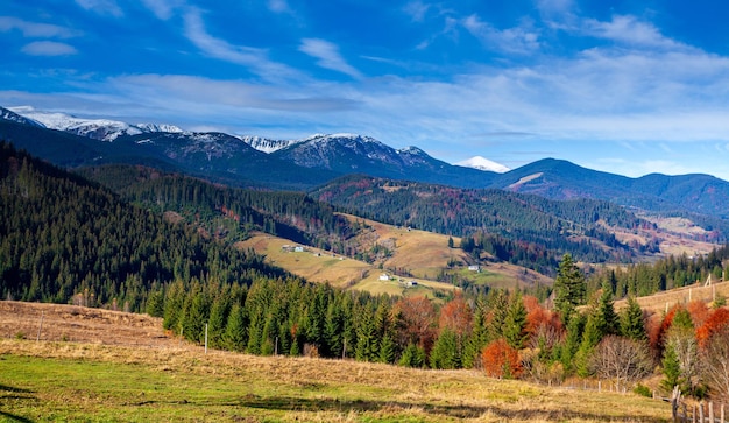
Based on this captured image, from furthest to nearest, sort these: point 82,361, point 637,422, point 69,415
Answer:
point 82,361 → point 637,422 → point 69,415

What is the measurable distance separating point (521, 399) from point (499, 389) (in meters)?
8.34

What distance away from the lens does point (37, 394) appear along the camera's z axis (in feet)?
86.6

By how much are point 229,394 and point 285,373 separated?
1480 cm

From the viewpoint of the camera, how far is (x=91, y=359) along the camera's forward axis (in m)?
42.3

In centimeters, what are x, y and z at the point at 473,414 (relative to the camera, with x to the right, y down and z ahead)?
(665, 1238, 3216)

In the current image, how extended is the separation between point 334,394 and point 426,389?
11.5 metres

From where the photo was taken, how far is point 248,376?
42656mm

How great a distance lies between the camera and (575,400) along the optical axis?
45688 mm

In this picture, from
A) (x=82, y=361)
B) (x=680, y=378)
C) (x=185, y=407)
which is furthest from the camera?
(x=680, y=378)

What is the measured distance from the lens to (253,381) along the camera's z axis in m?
40.4

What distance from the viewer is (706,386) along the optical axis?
68.2m

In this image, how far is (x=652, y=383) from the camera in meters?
78.2

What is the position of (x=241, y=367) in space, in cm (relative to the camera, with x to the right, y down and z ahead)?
(-1105, 1404, 4734)

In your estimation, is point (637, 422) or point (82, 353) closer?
point (637, 422)

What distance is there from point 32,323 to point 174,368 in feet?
145

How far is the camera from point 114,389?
3039 cm

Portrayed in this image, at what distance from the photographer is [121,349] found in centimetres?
5053

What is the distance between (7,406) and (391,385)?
101 ft

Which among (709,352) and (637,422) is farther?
(709,352)

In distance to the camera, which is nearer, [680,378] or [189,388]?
[189,388]

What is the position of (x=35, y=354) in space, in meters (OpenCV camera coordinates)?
(-25.30, 11.01, 40.47)

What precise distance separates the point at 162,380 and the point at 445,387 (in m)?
25.7
